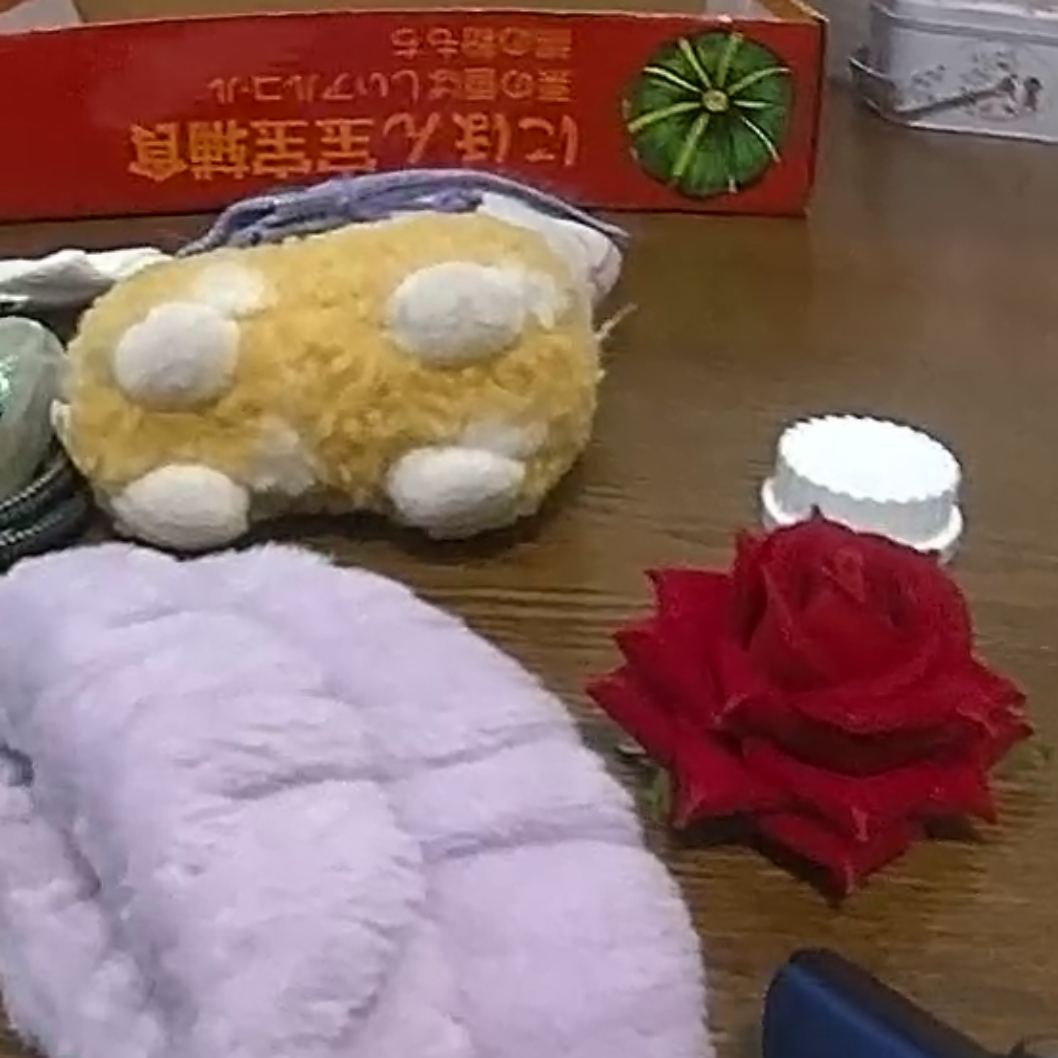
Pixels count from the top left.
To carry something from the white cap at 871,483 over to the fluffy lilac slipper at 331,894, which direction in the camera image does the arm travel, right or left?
Left

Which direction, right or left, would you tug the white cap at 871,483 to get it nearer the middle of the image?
Left

